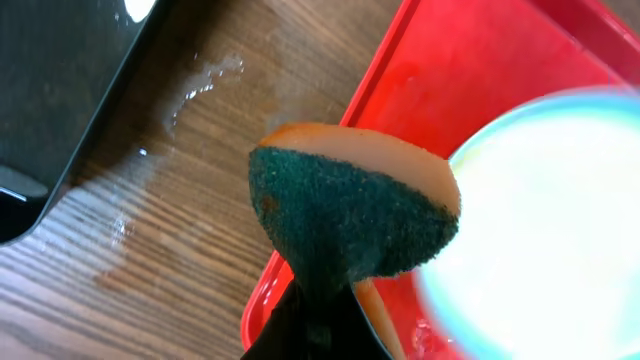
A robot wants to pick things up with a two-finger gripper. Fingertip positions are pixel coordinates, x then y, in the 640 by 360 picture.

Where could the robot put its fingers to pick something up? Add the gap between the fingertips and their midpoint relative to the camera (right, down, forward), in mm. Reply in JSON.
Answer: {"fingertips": [[59, 132], [121, 154]], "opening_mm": 28, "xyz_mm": [-113, -18, 158]}

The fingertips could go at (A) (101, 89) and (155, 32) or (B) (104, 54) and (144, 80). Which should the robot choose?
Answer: B

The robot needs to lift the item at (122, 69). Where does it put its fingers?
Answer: [[87, 39], [166, 81]]

